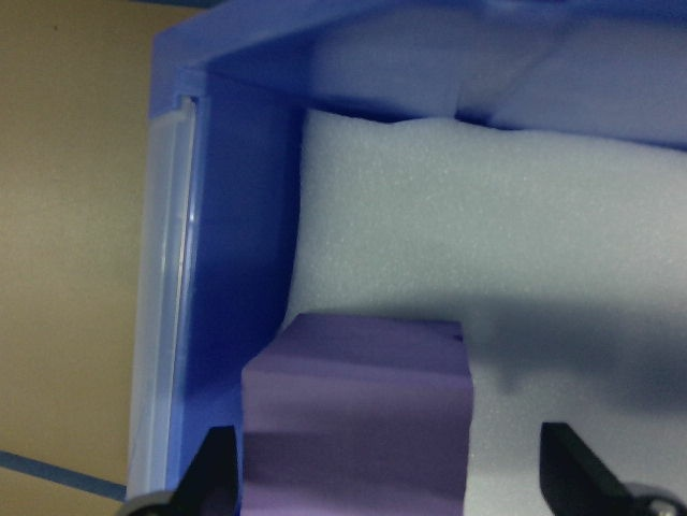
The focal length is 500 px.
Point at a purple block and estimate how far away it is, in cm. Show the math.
Pixel: (356, 420)
Edge pixels: (242, 414), (470, 416)
Span in the image = √((470 - 242)² + (416 - 414)²) = 228 px
Actual span ≈ 5.8 cm
Distance from the camera = focal length · actual span / span in the image = 500 · 5.8 / 228 = 12.7 cm
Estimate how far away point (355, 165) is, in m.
0.18
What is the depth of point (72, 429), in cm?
24.9
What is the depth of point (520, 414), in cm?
18.3
